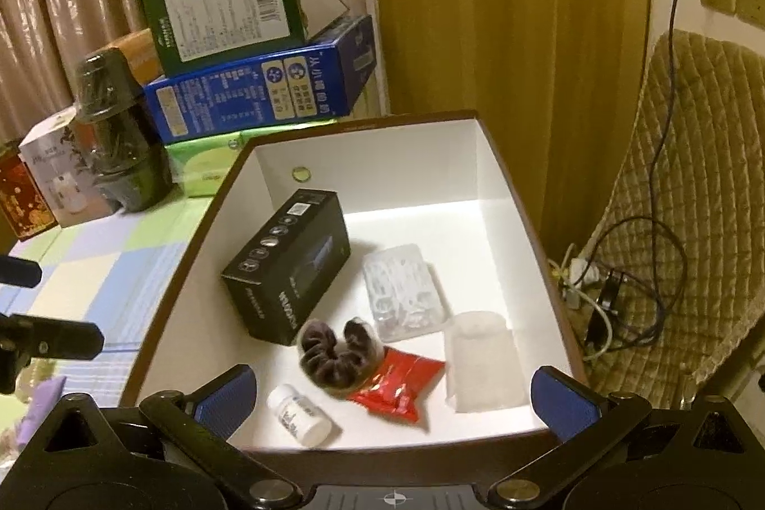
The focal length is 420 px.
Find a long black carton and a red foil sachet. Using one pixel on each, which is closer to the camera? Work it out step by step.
Long black carton: pixel (289, 267), depth ≈ 33.6 cm
Red foil sachet: pixel (398, 385), depth ≈ 29.0 cm
Depths: 29.0 < 33.6
Closer: red foil sachet
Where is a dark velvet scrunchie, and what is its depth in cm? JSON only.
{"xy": [339, 352], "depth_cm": 31.4}
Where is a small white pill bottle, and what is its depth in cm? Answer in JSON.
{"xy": [300, 416], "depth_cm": 27.9}
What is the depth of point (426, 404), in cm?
30.2
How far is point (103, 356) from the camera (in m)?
0.373
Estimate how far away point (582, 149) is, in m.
0.765
